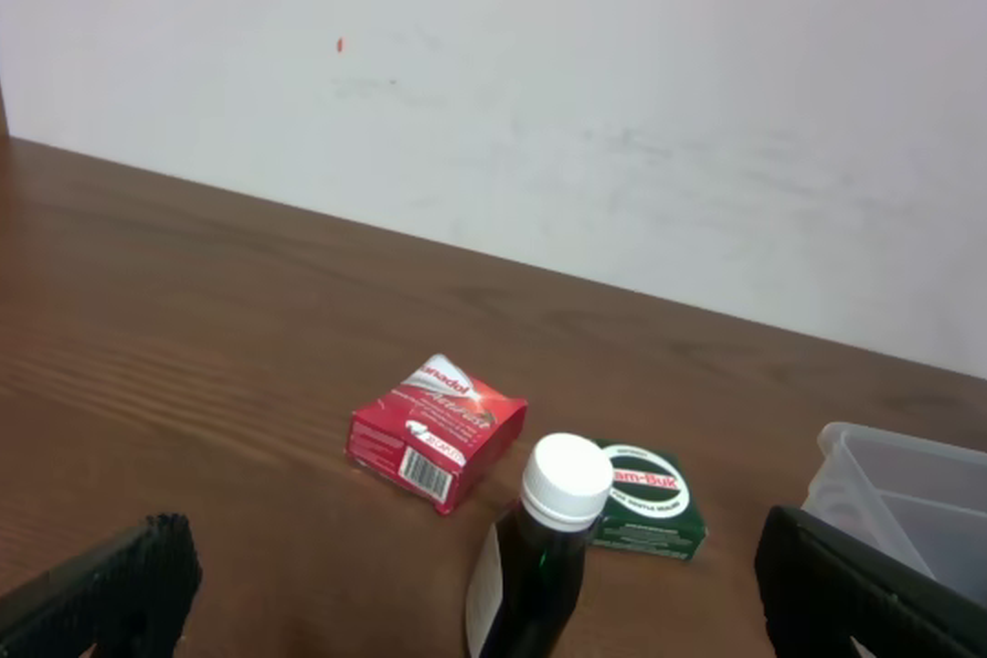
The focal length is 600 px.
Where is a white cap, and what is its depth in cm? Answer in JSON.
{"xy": [571, 468], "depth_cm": 20.4}
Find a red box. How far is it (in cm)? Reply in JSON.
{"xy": [435, 430], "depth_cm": 31.9}
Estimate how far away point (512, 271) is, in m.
0.60
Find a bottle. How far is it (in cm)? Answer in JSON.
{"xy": [529, 567], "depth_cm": 21.4}
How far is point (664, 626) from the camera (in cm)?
29.1
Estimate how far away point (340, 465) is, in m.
0.34
